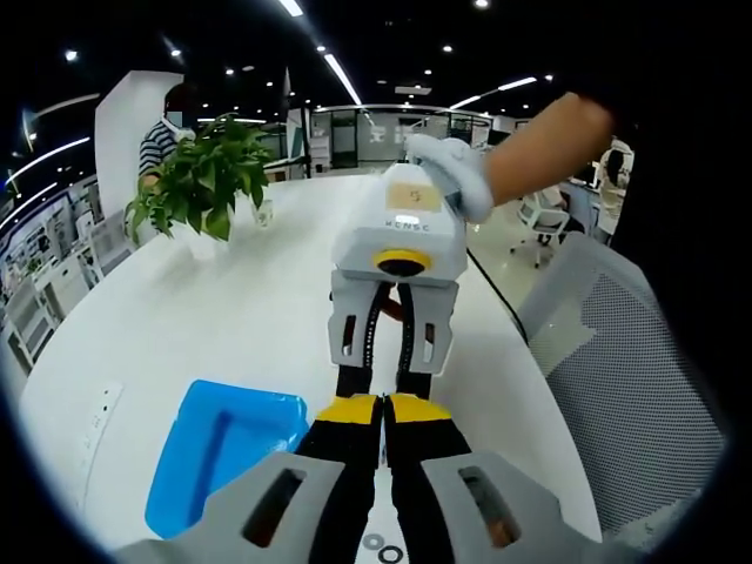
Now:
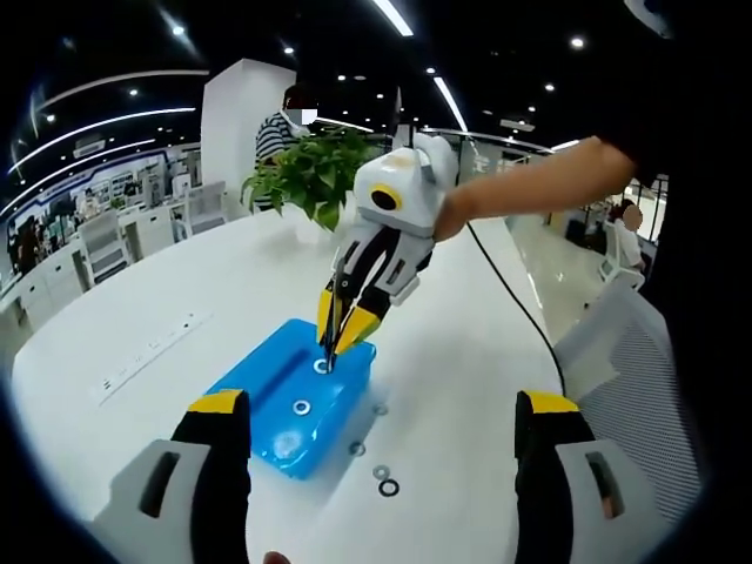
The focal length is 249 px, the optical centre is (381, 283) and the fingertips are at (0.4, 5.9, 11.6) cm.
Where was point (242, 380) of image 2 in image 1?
[171, 480]
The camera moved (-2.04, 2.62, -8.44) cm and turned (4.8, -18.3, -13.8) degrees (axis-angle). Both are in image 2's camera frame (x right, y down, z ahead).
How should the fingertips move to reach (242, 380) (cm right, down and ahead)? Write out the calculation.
In image 1: (171, 480)
Lens distortion: too large to triangulate
Depth ≈ 22.5 cm
Right of the camera ≈ -15.1 cm
Down from the camera ≈ 10.5 cm
From the fingertips = (right, down, depth) − fingertips = (-15.1, 10.5, 22.5) − (0.4, 5.9, 11.6) = (-15.5, 4.6, 10.9) cm
Between the fingers? no
